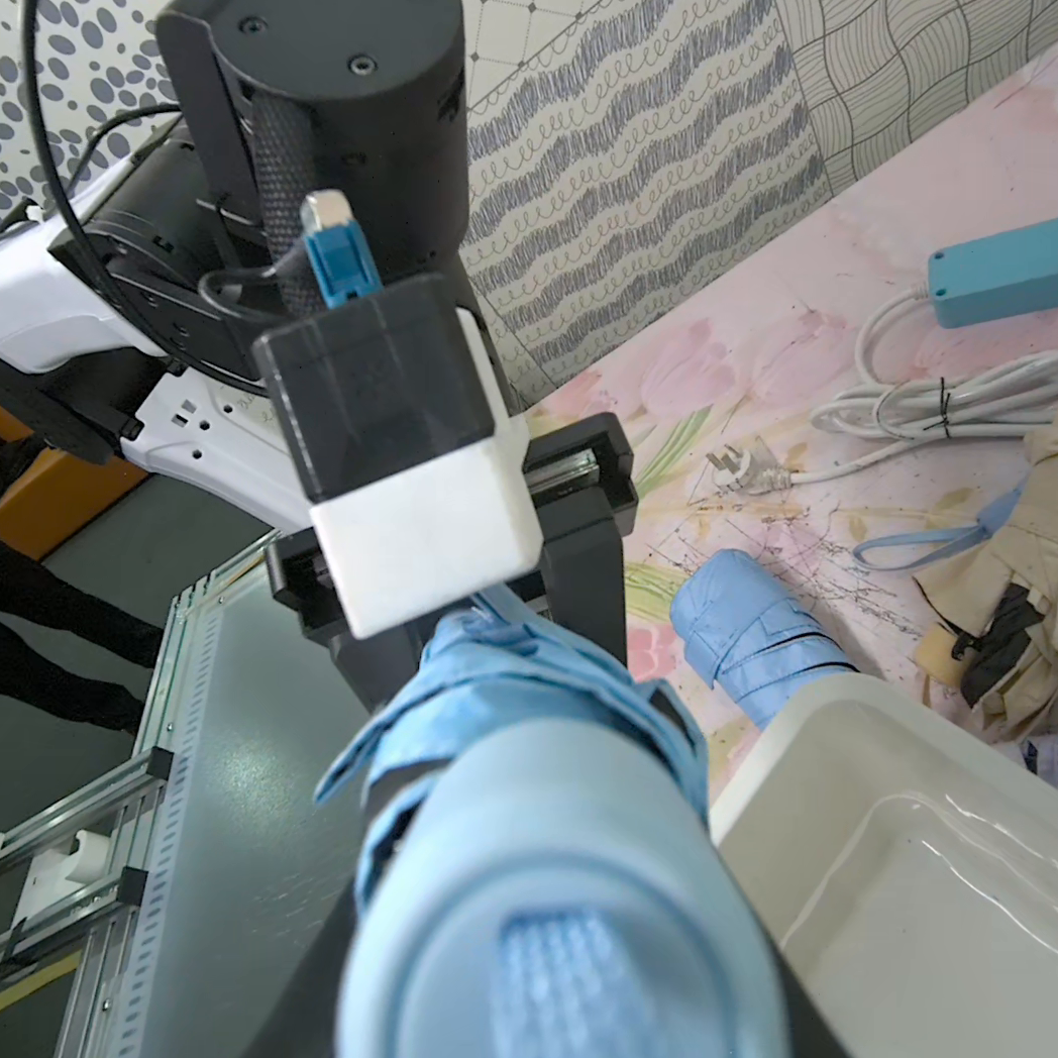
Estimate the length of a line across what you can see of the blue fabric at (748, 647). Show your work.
Physical span ~ 7.1 cm
Edges: (714, 682), (796, 600)
Apparent span = sqrt((796 - 714)**2 + (682 - 600)**2) = 116 px
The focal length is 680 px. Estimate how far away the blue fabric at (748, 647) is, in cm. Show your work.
Distance = focal length * physical span / apparent span = 680 * 7.1 / 116 = 41.6 cm
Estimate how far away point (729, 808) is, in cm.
28.1
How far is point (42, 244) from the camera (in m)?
0.296
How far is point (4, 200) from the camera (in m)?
0.584
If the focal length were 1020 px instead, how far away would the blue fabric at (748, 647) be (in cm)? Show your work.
Distance = focal length * physical span / apparent span = 1020 * 7.1 / 116 = 62.4 cm
